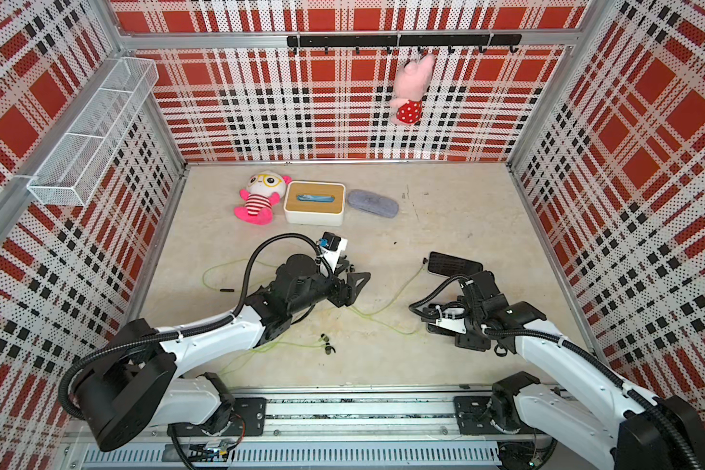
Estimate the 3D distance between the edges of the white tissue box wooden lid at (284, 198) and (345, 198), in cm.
18.6
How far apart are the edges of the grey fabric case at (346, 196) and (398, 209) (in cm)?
16.3
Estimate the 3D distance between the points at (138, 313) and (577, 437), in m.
0.95
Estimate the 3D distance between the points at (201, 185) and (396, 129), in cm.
68.5
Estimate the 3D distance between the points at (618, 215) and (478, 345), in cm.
45.3
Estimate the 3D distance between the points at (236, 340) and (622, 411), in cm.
52.2
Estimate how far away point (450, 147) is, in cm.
124.7
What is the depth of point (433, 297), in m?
0.69
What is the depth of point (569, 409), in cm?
56.0
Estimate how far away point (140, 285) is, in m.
1.00
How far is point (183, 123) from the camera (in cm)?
114.1
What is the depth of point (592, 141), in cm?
90.8
